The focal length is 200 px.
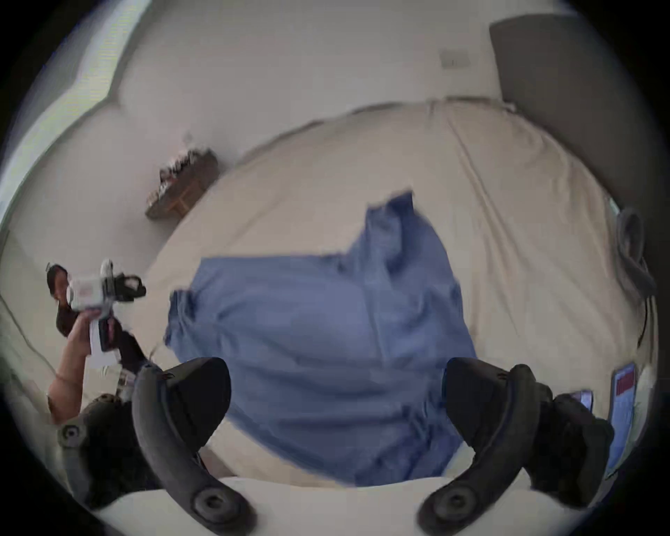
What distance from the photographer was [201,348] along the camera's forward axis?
32.5 centimetres

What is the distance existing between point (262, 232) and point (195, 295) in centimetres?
26.2

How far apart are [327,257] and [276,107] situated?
1.331 m

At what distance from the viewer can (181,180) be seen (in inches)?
48.23

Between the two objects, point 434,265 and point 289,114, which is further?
point 289,114

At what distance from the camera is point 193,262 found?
2.021ft

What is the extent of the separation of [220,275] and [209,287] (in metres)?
0.044

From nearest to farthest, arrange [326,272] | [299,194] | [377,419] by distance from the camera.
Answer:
1. [377,419]
2. [326,272]
3. [299,194]

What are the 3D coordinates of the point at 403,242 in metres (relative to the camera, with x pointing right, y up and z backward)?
(0.114, 0.044, -0.313)

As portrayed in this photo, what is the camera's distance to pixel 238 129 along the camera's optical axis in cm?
121.0

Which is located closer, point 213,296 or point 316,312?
point 316,312

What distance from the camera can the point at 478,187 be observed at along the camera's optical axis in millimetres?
334

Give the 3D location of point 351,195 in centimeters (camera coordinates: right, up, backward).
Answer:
(4.1, 18.2, -47.2)

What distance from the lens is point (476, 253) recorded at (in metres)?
0.259

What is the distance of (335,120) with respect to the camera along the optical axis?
1.063 meters

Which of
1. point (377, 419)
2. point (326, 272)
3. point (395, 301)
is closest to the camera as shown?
point (377, 419)

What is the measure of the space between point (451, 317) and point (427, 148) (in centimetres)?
53.4

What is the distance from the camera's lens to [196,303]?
0.435m

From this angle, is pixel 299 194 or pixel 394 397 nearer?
pixel 394 397

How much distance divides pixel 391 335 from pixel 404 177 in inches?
15.16

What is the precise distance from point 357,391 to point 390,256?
0.201 meters

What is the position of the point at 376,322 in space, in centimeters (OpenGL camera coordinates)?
(5.7, -7.4, -26.0)

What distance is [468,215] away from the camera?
30.4 centimetres
